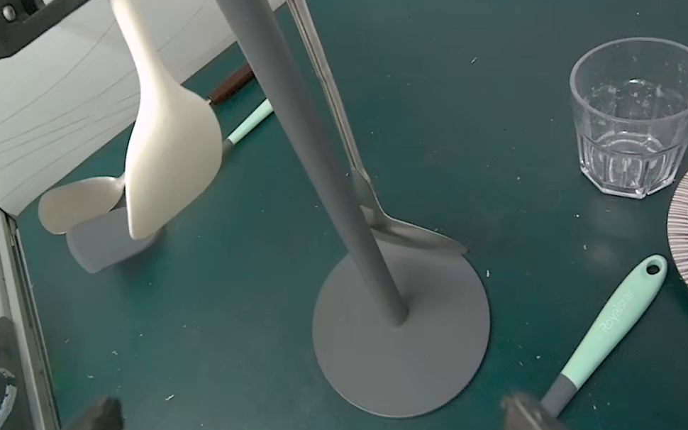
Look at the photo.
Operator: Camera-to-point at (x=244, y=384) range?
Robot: 408 millimetres
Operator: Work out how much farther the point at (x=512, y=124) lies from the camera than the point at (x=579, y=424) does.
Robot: 149 millimetres
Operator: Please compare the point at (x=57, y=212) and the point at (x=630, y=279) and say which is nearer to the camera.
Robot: the point at (x=630, y=279)
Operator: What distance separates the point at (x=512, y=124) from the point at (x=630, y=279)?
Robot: 178 millimetres
